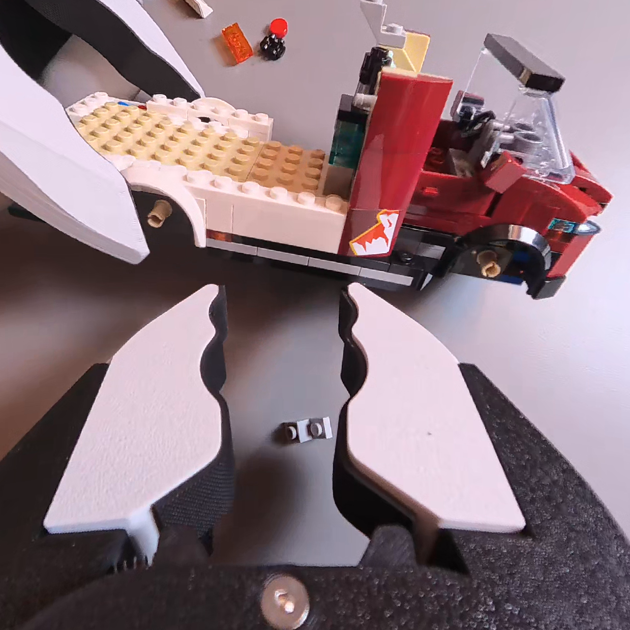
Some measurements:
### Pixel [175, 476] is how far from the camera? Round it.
3 inches

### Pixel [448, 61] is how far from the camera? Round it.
7 inches

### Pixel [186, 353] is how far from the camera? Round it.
4 inches

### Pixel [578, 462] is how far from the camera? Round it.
6 inches

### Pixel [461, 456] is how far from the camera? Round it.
3 inches

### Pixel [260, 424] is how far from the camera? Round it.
7 inches

